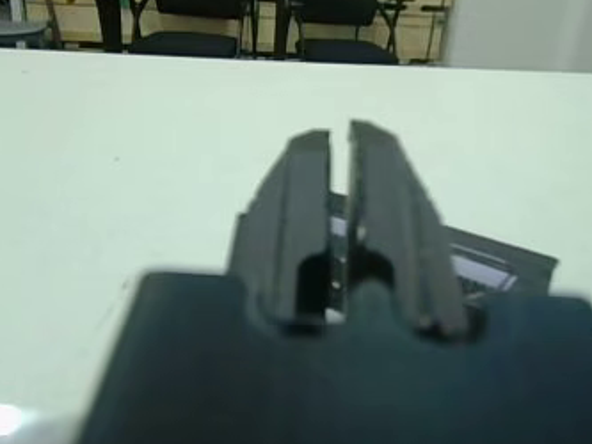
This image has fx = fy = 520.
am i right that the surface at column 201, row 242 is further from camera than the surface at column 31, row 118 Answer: Nope
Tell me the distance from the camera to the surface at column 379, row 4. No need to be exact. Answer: About 269 centimeters
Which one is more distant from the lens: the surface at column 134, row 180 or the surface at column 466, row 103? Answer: The surface at column 466, row 103
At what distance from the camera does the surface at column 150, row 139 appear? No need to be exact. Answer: About 38 centimeters
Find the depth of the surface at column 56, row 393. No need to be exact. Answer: About 17 centimeters
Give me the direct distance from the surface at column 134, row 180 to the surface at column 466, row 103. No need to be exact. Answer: About 34 centimeters
